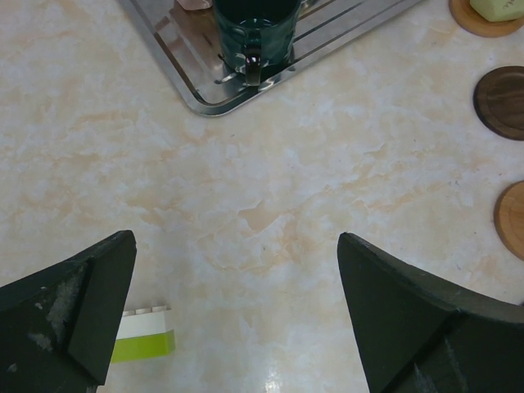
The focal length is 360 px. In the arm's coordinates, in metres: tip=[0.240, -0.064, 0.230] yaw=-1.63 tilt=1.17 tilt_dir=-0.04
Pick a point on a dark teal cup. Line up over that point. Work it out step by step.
Dark teal cup: pixel (257, 22)
Spot straight below the gripper: (246, 280)
Error right in the picture ≈ 0.015 m
Error up in the picture ≈ 0.247 m
Picture right, in the arm's axes = (cos(yaw), sin(yaw)) = (cos(-1.63), sin(-1.63)) = (-0.059, -0.998)
Picture up, in the arm's axes = (-sin(yaw), cos(yaw)) = (0.998, -0.059)
Move = error right × picture right + error up × picture up = 0.015 × (-0.059, -0.998) + 0.247 × (0.998, -0.059) = (0.246, -0.030) m
Target = tip + move = (0.240, -0.064) + (0.246, -0.030) = (0.486, -0.094) m
Length of the move = √(0.246² + (-0.030)²) = 0.248 m
Lined up already (within 0.02 m)? 0.248 ≥ 0.02, so no
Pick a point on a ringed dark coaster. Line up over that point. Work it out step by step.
Ringed dark coaster: pixel (517, 98)
Spot straight below the gripper: (246, 280)
Error right in the picture ≈ 0.300 m
Error up in the picture ≈ 0.191 m
Picture right, in the arm's axes = (cos(yaw), sin(yaw)) = (cos(-1.63), sin(-1.63)) = (-0.059, -0.998)
Picture up, in the arm's axes = (-sin(yaw), cos(yaw)) = (0.998, -0.059)
Move = error right × picture right + error up × picture up = 0.300 × (-0.059, -0.998) + 0.191 × (0.998, -0.059) = (0.173, -0.311) m
Target = tip + move = (0.240, -0.064) + (0.173, -0.311) = (0.413, -0.375) m
Length of the move = √(0.173² + (-0.311)²) = 0.356 m
Lined up already (within 0.02 m)? 0.356 ≥ 0.02, so no
